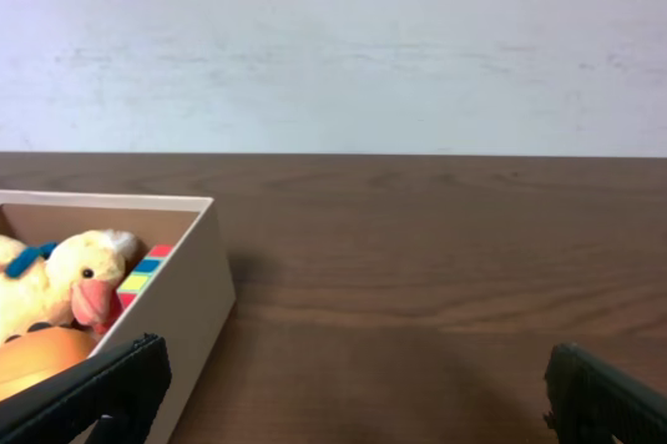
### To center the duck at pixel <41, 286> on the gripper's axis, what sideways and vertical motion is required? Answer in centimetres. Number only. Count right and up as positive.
(-21.3, -8.1)

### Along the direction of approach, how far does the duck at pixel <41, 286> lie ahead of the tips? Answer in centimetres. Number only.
15.6

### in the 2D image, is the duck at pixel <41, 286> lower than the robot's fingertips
no

